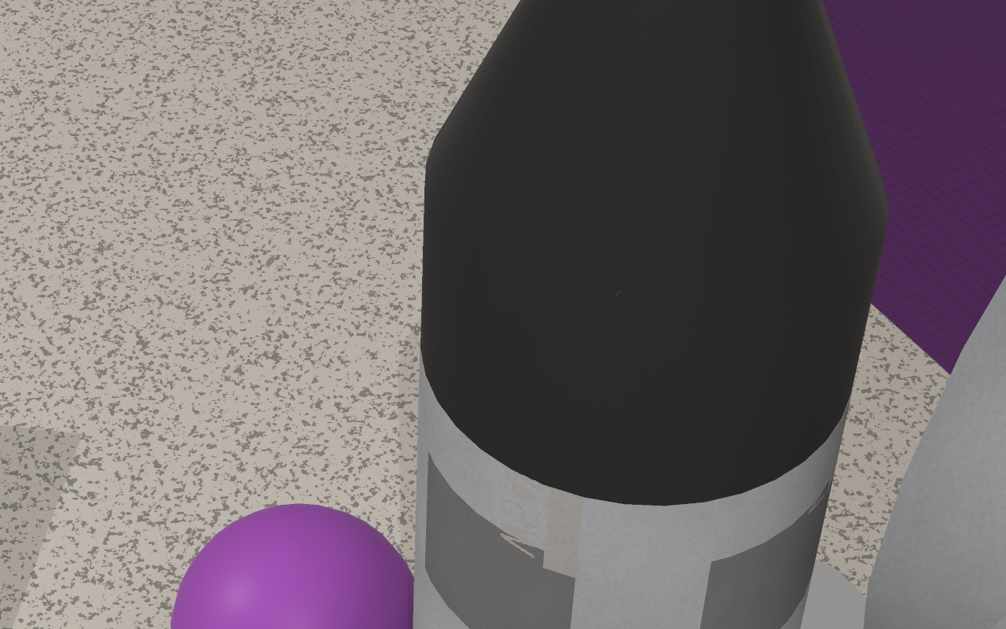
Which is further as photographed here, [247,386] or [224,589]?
[247,386]

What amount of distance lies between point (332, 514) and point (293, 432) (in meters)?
0.094

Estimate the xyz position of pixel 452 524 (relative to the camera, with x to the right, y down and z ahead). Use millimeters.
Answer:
(-9, 37, 374)

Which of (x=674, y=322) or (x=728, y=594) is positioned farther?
(x=728, y=594)

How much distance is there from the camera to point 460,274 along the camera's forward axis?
335 millimetres

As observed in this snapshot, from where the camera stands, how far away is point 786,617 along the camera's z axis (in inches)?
15.31

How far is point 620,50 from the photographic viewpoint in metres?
0.309

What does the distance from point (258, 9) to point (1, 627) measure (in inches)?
10.41

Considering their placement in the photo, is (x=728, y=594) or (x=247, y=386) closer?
(x=728, y=594)

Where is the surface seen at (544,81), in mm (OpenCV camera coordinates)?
(6, -35, 318)

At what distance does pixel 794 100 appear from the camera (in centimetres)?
31.6

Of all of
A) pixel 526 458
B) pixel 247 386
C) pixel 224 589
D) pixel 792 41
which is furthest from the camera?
pixel 247 386

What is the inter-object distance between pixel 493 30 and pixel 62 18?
0.141 meters

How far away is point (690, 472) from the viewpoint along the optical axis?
1.122ft

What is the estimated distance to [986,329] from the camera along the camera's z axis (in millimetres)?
349

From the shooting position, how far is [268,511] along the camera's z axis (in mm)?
473

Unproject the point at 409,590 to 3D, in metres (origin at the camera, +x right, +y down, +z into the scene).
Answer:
(-0.021, 0.061, 0.470)

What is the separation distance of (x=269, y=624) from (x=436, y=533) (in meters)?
0.082

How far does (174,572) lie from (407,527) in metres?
0.059

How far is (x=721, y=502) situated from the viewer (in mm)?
349

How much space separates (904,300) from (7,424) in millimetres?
1420

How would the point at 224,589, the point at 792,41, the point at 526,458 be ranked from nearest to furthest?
the point at 792,41 < the point at 526,458 < the point at 224,589

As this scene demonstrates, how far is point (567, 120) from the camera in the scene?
12.44 inches
